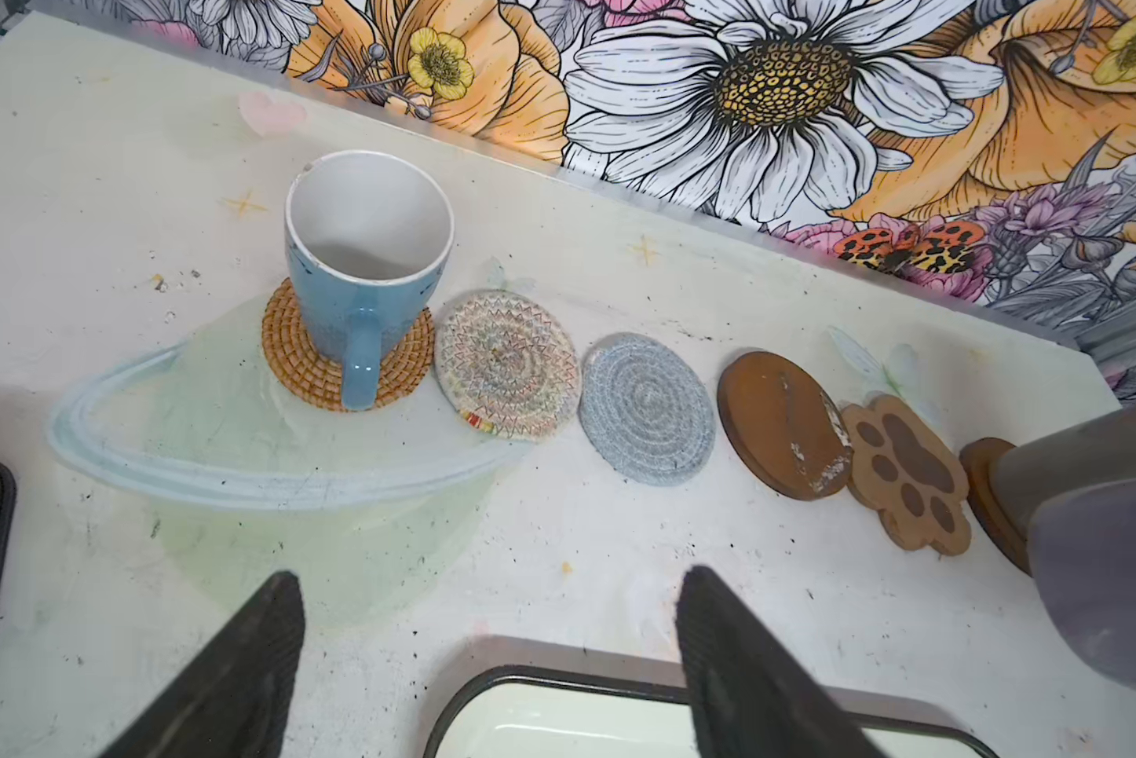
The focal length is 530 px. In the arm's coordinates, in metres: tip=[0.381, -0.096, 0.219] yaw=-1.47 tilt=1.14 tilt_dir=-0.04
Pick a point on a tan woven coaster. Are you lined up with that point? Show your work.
Tan woven coaster: at (290, 352)
Where the gripper would land, going straight down: (360, 687)
Gap right in the image ≈ -0.065 m
Gap up in the image ≈ 0.157 m
Image right, in the arm's axes = (cos(yaw), sin(yaw)) = (cos(-1.47), sin(-1.47)) = (0.101, -0.995)
Image up, in the arm's axes = (-sin(yaw), cos(yaw)) = (0.995, 0.101)
Move = gap right × image right + gap up × image up = -0.065 × (0.101, -0.995) + 0.157 × (0.995, 0.101) = (0.150, 0.081) m
Target = tip + move = (0.381, -0.096) + (0.150, 0.081) = (0.531, -0.015) m
Distance to move = √(0.150² + 0.081²) = 0.170 m
Lined up (within 0.02 m)? 0.170 ≥ 0.02, so no
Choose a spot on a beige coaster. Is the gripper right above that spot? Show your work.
Beige coaster: at (506, 374)
Where the gripper would land, going straight down: (360, 687)
Gap right in the image ≈ 0.073 m
Gap up in the image ≈ 0.164 m
Image right, in the arm's axes = (cos(yaw), sin(yaw)) = (cos(-1.47), sin(-1.47)) = (0.101, -0.995)
Image up, in the arm's axes = (-sin(yaw), cos(yaw)) = (0.995, 0.101)
Move = gap right × image right + gap up × image up = 0.073 × (0.101, -0.995) + 0.164 × (0.995, 0.101) = (0.171, -0.056) m
Target = tip + move = (0.381, -0.096) + (0.171, -0.056) = (0.552, -0.152) m
Distance to move = √(0.171² + (-0.056)²) = 0.180 m
Lined up (within 0.02 m)? 0.180 ≥ 0.02, so no
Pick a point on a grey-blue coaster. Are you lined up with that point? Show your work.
Grey-blue coaster: at (648, 407)
Where the gripper would land, going straight down: (360, 687)
Gap right in the image ≈ 0.180 m
Gap up in the image ≈ 0.156 m
Image right, in the arm's axes = (cos(yaw), sin(yaw)) = (cos(-1.47), sin(-1.47)) = (0.101, -0.995)
Image up, in the arm's axes = (-sin(yaw), cos(yaw)) = (0.995, 0.101)
Move = gap right × image right + gap up × image up = 0.180 × (0.101, -0.995) + 0.156 × (0.995, 0.101) = (0.173, -0.163) m
Target = tip + move = (0.381, -0.096) + (0.173, -0.163) = (0.554, -0.259) m
Distance to move = √(0.173² + (-0.163)²) = 0.238 m
Lined up (within 0.02 m)? 0.238 ≥ 0.02, so no
